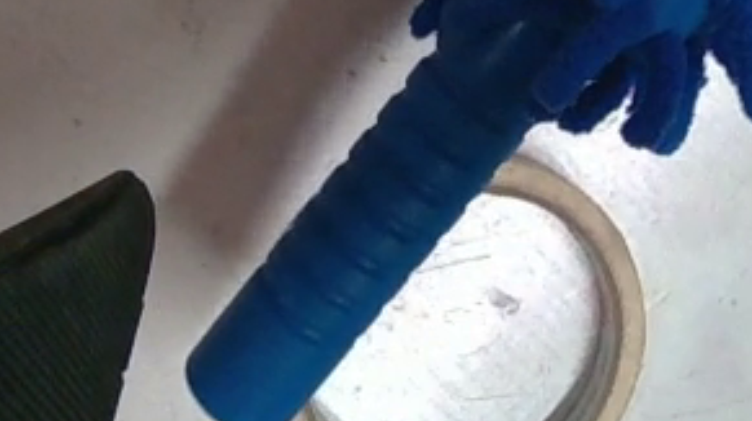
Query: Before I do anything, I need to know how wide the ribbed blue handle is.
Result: 2.3 cm
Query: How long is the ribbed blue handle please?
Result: 9.0 cm
